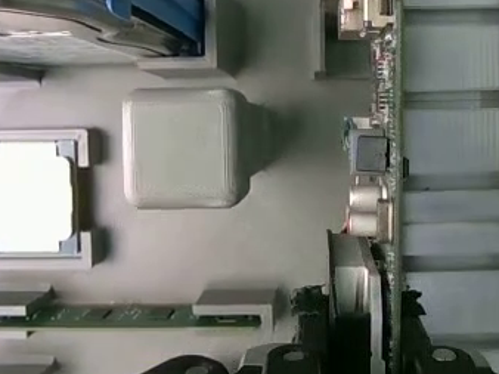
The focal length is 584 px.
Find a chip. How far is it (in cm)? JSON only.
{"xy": [27, 200], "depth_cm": 26.5}
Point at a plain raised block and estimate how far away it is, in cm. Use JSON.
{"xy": [181, 147], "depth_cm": 13.7}
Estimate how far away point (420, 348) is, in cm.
11.6
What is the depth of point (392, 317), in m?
0.13
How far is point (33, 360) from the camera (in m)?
0.28
